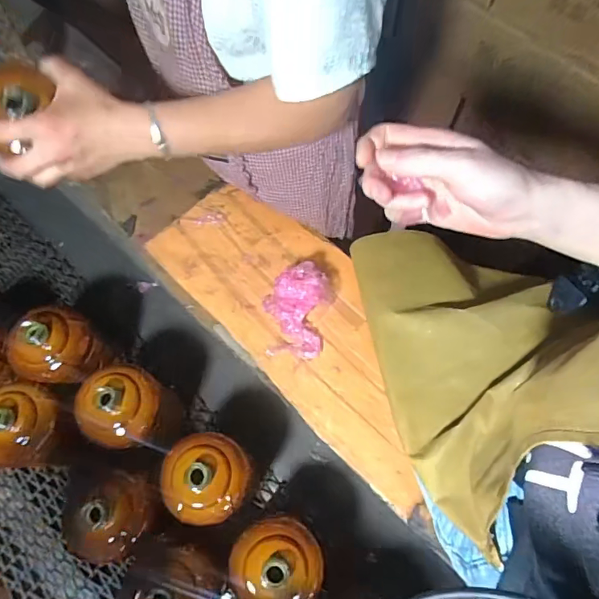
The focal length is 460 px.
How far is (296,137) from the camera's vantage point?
0.470 meters

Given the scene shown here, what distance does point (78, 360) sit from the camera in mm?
533

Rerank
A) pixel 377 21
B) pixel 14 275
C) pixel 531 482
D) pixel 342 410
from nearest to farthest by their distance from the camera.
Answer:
pixel 531 482
pixel 377 21
pixel 342 410
pixel 14 275

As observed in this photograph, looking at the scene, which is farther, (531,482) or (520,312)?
(520,312)

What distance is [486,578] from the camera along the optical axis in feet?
1.476

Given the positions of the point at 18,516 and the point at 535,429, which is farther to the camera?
the point at 18,516

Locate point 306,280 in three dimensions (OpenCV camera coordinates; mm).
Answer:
(10, -24, 665)

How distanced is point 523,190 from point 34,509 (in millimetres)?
688

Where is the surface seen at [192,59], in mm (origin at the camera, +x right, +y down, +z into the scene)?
(-120, -266, 524)

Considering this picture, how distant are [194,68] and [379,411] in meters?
0.499

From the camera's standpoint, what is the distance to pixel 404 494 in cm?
60.8

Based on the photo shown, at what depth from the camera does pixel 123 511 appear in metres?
0.462

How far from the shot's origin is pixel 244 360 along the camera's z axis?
67.6 centimetres

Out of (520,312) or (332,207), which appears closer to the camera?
(520,312)

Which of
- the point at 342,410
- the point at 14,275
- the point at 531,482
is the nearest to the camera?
the point at 531,482

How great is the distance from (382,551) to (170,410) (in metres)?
0.349

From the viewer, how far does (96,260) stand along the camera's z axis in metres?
0.745

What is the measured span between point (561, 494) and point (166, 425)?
51.7 cm

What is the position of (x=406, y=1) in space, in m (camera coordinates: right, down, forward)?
(0.246, -0.682, 1.087)

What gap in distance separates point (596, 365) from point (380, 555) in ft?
1.512

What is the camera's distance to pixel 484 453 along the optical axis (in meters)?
0.484

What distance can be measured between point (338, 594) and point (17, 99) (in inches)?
25.95

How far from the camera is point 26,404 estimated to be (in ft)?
1.629
